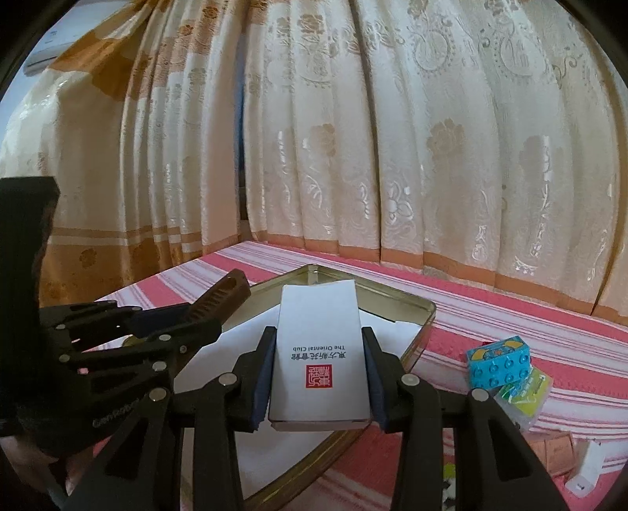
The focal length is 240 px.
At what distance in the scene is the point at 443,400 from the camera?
0.221 feet

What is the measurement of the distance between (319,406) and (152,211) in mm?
1102

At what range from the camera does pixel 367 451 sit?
14.3 centimetres

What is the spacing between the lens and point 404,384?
7.3cm

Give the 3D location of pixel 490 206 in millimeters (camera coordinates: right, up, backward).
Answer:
(293, 108, -322)

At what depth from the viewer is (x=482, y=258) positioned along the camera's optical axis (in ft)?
1.20

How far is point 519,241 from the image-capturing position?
1.040 ft

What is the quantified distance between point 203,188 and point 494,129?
62.8 cm

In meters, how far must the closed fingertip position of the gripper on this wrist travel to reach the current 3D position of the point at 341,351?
0.03

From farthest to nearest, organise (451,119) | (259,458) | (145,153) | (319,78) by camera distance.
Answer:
(145,153)
(319,78)
(451,119)
(259,458)

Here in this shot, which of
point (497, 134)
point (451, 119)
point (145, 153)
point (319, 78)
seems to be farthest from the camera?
point (145, 153)

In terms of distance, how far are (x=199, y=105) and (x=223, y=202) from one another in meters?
0.39

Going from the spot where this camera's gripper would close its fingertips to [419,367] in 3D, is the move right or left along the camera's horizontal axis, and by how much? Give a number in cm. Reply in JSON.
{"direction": "right", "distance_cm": 10.7}

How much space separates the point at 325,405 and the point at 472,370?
166mm

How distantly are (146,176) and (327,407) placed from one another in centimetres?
120.9

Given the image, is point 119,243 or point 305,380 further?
point 119,243

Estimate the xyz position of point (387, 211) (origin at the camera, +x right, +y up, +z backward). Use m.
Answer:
(0.133, 0.112, -0.434)

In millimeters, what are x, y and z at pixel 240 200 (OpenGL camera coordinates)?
(-230, 212, -680)

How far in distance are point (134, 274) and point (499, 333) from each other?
129.1 centimetres

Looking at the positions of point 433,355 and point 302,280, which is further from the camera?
point 302,280

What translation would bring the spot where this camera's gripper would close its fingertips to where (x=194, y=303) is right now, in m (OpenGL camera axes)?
(-0.093, 0.012, -0.034)

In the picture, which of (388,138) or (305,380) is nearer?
(305,380)

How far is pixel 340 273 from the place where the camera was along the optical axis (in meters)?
0.35

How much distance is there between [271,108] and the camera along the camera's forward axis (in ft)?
1.55

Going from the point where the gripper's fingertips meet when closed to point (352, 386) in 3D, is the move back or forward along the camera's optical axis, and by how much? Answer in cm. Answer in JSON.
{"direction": "back", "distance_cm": 4.1}

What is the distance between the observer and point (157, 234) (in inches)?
35.22

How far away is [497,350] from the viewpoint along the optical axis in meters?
0.17
